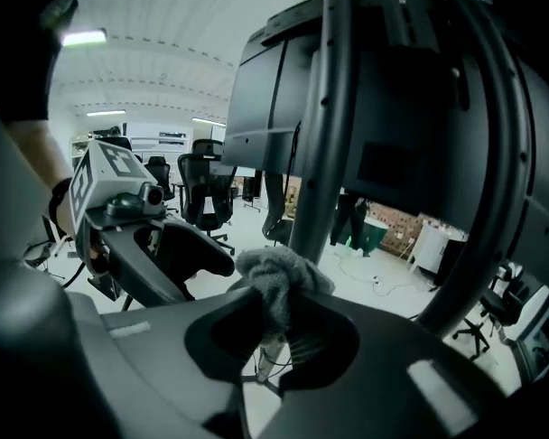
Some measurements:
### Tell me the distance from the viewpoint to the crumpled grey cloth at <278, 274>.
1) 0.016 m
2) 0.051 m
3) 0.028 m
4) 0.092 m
4

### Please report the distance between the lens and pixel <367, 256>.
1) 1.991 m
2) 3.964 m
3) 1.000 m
1

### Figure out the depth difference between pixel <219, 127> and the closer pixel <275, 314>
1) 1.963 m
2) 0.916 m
1

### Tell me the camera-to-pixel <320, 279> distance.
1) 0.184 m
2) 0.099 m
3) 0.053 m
2

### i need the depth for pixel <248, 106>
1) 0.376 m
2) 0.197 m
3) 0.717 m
1

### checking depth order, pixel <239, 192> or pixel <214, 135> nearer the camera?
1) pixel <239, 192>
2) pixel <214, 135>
2

